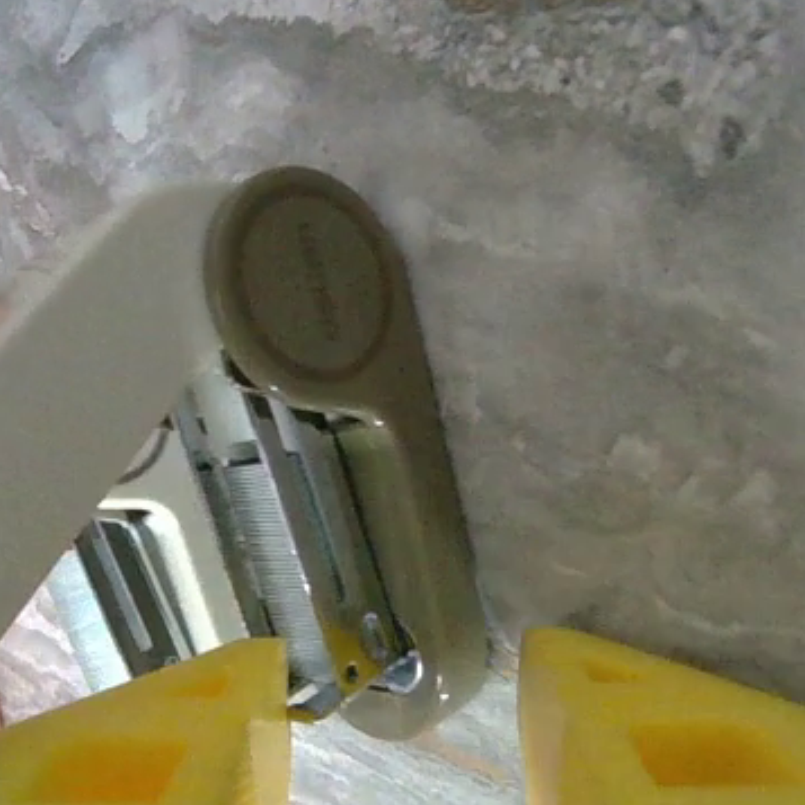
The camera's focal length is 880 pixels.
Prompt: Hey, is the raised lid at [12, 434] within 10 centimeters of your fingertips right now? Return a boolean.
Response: True

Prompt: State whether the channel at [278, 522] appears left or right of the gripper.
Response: Looks like left.

